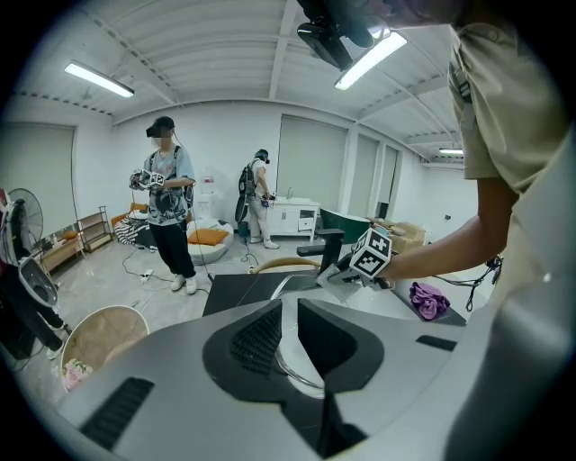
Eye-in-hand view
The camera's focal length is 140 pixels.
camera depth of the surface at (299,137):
8 feet
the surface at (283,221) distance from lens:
8 feet
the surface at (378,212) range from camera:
12 feet
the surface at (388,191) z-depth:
11 feet
